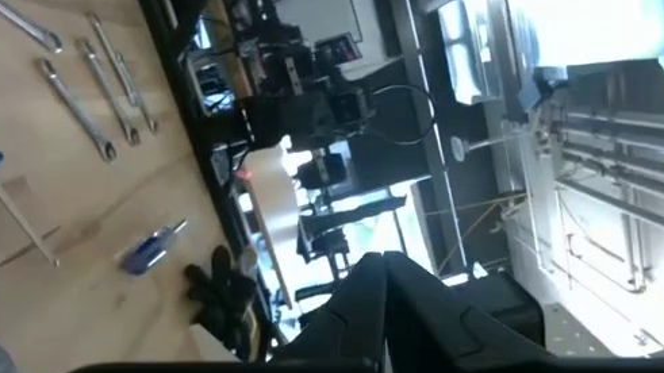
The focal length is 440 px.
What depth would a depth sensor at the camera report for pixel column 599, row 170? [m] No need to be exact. roughly 3.0 m
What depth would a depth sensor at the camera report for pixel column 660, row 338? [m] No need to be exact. roughly 2.8 m
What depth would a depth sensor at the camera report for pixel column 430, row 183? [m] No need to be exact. roughly 4.0 m
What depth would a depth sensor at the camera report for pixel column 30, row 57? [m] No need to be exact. roughly 0.4 m
